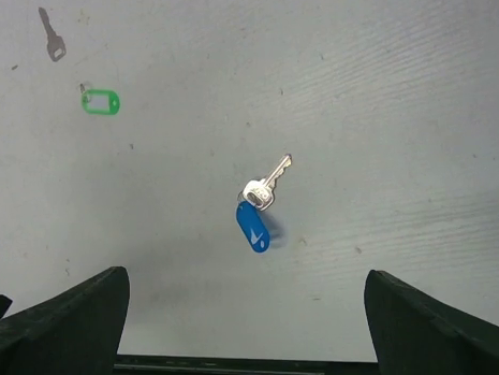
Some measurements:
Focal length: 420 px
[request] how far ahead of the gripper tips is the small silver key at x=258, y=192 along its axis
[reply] Estimated 16.0cm.
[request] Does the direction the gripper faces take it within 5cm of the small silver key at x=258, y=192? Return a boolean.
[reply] False
